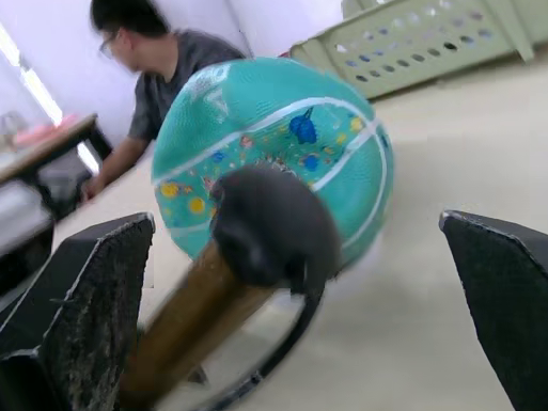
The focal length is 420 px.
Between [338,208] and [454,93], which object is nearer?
[338,208]

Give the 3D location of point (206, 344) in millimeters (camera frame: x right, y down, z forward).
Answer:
(-26, 54, 162)

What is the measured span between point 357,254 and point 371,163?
0.195 ft

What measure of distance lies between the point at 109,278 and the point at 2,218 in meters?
0.141

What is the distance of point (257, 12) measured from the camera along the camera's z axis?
3.095ft

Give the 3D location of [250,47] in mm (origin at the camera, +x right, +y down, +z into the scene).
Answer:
(-58, -386, 1014)

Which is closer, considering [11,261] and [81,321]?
[81,321]

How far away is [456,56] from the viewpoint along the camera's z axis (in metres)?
0.475

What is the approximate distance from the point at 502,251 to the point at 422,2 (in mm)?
459

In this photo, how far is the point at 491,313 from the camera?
84 mm

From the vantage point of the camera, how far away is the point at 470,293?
94mm

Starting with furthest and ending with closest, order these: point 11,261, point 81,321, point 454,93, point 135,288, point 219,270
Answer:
1. point 454,93
2. point 11,261
3. point 219,270
4. point 135,288
5. point 81,321

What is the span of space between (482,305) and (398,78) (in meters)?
0.473

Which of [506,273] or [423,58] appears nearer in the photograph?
[506,273]

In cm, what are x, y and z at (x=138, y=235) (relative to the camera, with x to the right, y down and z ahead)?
(-3.1, 0.7, 9.4)

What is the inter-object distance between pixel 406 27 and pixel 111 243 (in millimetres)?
487

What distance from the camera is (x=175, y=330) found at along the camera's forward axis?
0.162m

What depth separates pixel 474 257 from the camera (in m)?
0.090

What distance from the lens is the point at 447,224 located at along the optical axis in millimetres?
100

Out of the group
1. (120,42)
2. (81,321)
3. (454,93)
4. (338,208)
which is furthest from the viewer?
(120,42)

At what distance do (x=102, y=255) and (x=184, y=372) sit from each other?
119 mm

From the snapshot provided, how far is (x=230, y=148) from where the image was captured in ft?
1.009

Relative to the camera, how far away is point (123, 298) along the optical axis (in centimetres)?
8.0
